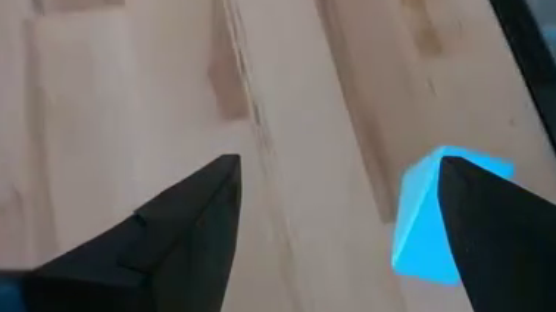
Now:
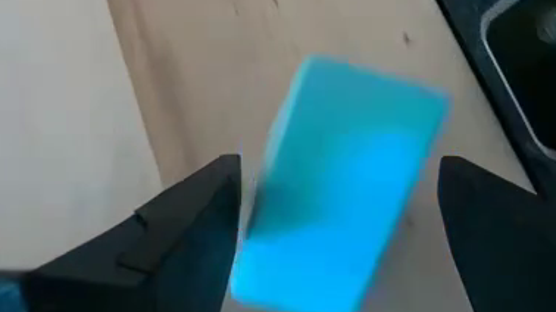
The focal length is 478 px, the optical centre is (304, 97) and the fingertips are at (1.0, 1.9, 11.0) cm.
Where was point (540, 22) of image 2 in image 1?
out of view
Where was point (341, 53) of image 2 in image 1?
[471, 131]
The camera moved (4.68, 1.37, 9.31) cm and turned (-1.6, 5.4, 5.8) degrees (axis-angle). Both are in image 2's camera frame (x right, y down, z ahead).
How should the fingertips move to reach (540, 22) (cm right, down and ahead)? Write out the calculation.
Same point in image 1: out of view, so can't triangulate
Depth by eye ≈ 11.5 cm
Right of the camera = (x - centre x) · depth / focal length = (540 - 304) · 11.5 / 478 = 5.7 cm
Down from the camera = (y - centre y) · depth / focal length = (22 - 97) · 11.5 / 478 = -1.8 cm
From the fingertips = (right, down, depth) - fingertips = (5.7, -1.8, 11.5) - (1.0, 1.9, 11.0) = (4.7, -3.7, 0.5) cm
Between the fingers? no
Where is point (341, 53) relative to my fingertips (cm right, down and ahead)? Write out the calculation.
Same point in image 1: (471, 131)
Lens distortion: small
Without the rotation = (471, 131) rotated by (1.6, -5.4, -5.8) degrees = (424, 103)
Parallax in x = 424 - 341 = 83 px
Pixels from centre = 424 - 304 = 120 px
Depth = (focal length · move right - pixels from centre · move ahead) / parallax = (478 · 4.68 - 120 · 9.31) / 83 = (2237.04 - 1117.2) / 83 = 1119.84 / 83 = 13.5 cm
Right of the camera = (x - centre x) · depth / focal length = (341 - 304) · 13.5 / 478 = 1.0 cm
Down from the camera = (y - centre y) · depth / focal length = (53 - 97) · 13.5 / 478 = -1.2 cm
From the fingertips = (right, down, depth) - fingertips = (1.0, -1.2, 13.5) - (1.0, 1.9, 11.0) = (0.0, -3.1, 2.5) cm
Between the fingers? no
